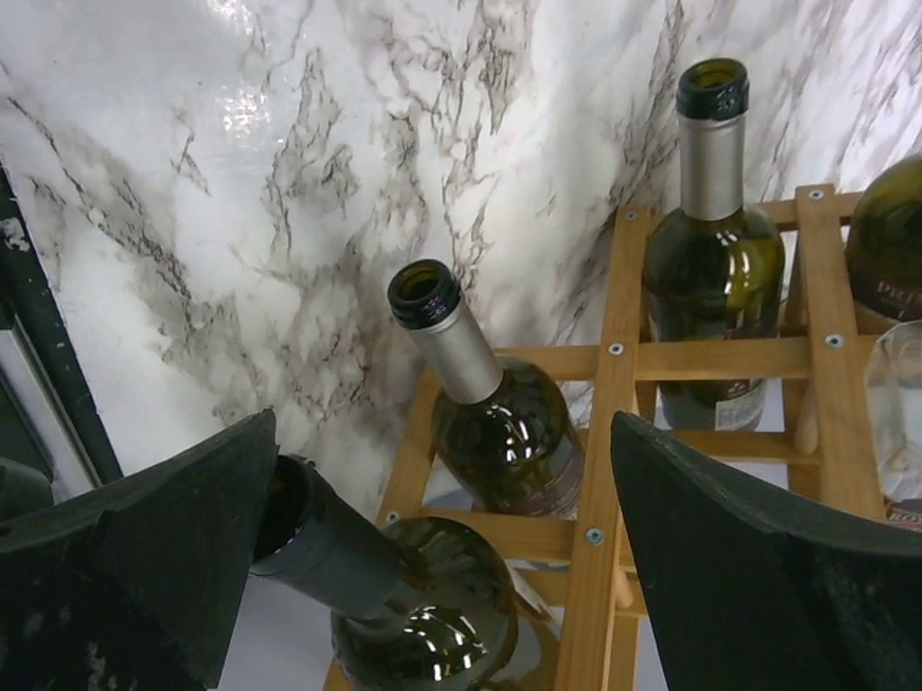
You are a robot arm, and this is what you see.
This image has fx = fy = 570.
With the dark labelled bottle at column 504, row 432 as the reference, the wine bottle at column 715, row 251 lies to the right in the picture.
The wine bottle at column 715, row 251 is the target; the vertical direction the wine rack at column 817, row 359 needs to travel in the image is up.
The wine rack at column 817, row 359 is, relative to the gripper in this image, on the right.
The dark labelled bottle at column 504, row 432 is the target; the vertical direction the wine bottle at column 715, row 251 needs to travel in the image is down.
